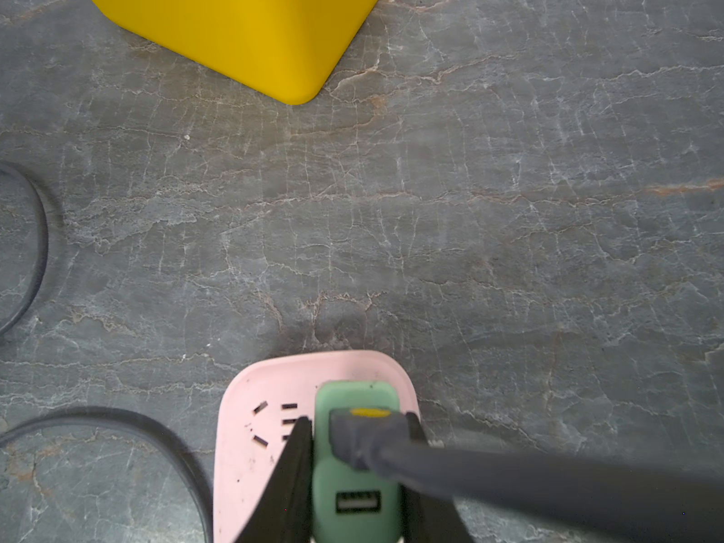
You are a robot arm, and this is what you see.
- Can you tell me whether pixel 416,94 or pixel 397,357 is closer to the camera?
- Pixel 397,357
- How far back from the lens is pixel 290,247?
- 19.5 cm
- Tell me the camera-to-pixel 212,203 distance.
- 20.4 cm
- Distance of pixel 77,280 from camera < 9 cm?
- No
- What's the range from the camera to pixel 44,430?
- 17.4 cm
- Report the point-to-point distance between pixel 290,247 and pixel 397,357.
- 9.1 cm
